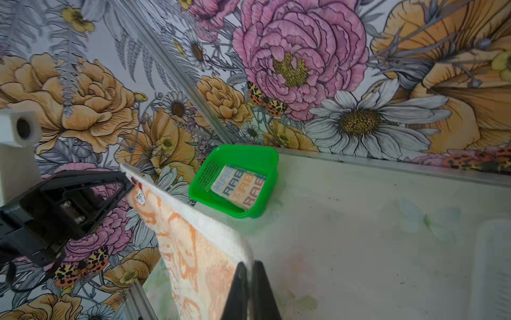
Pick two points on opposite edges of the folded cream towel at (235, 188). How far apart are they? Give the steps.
True size ≈ 13.3 cm
Opposite edges: (229, 201), (246, 170)
Size in the image = √((246 - 229)² + (201 - 170)²) = 35 px
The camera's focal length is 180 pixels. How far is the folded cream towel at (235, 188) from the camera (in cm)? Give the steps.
Depth = focal length × true size / size in the image = 180 × 13.3 / 35 = 68.4 cm
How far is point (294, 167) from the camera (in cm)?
67.3
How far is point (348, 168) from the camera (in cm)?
56.4
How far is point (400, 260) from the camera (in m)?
0.391
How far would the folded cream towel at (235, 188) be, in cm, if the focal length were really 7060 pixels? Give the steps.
Depth = focal length × true size / size in the image = 7060 × 13.3 / 35 = 2682.8 cm
